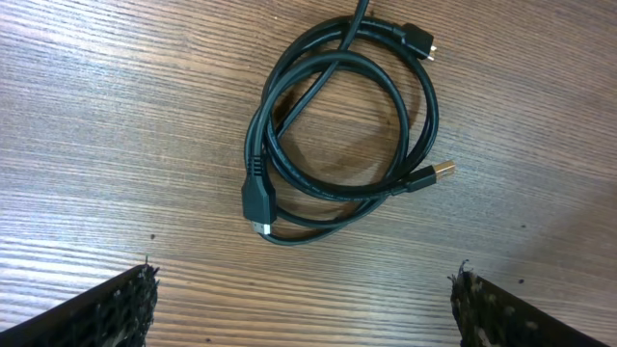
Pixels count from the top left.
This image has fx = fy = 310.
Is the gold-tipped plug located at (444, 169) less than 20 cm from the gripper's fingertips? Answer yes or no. Yes.
